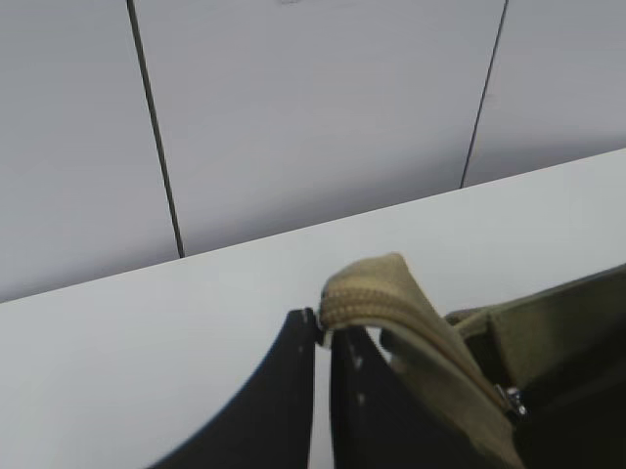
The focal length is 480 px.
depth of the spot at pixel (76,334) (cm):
40.9
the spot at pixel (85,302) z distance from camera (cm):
43.8
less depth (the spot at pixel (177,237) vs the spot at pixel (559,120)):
spot at pixel (177,237)
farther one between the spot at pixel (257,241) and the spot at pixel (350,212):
spot at pixel (350,212)
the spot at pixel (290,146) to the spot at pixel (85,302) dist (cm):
24.6
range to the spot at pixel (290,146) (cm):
50.5
